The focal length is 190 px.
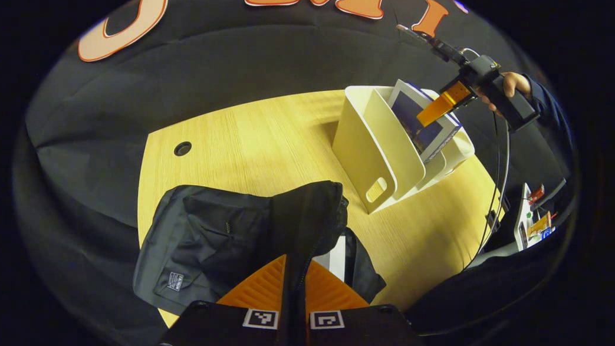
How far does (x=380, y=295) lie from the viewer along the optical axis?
0.977 feet

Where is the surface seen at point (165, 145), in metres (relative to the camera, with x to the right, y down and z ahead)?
(-0.430, -0.105, 0.456)

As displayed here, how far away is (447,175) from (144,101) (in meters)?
0.966

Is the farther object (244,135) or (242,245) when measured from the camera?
(244,135)

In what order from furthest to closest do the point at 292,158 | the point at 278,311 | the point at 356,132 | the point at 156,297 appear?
the point at 292,158 > the point at 356,132 > the point at 156,297 > the point at 278,311

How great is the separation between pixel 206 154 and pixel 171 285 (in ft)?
1.232

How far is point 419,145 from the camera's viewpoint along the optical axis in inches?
13.93

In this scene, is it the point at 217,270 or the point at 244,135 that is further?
the point at 244,135

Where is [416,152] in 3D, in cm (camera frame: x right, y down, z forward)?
(21.9, -5.0, 33.2)

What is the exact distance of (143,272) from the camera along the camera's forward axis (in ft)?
0.617

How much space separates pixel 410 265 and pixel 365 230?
0.153 meters

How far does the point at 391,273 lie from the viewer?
32.9 cm

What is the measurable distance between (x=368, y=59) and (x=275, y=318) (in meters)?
0.750

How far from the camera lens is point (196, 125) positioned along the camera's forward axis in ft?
1.678

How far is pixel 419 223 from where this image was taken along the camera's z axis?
404mm

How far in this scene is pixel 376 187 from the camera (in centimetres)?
40.0

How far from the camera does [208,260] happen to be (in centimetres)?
25.9

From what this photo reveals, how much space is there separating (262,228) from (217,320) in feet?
0.950

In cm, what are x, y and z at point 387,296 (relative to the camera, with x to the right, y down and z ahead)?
(18.0, 29.3, 29.7)

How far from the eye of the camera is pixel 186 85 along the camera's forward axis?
384mm

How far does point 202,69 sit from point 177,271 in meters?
0.522

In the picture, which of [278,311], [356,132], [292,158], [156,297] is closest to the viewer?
[278,311]

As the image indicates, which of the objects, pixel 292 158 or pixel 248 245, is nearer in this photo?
pixel 248 245
